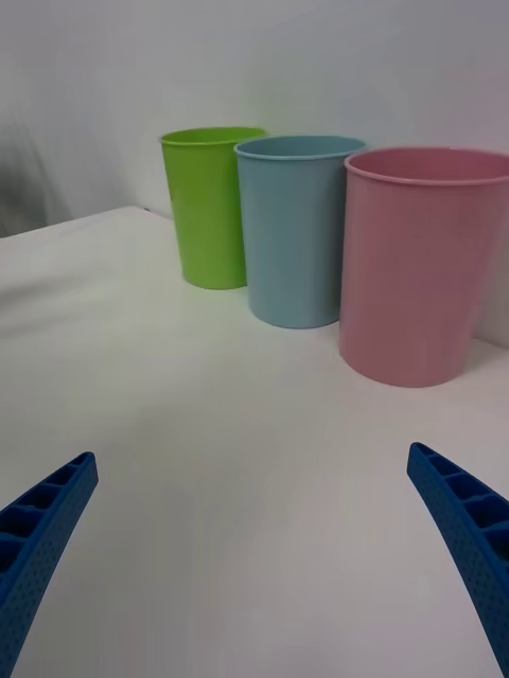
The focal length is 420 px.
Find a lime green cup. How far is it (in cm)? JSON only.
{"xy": [210, 206], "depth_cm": 59.7}
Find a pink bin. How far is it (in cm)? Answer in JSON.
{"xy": [424, 266], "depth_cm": 38.3}
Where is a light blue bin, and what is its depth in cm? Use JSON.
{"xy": [296, 228], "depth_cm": 48.9}
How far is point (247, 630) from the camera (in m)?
0.270
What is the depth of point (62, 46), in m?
1.052
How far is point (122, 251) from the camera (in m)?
0.844
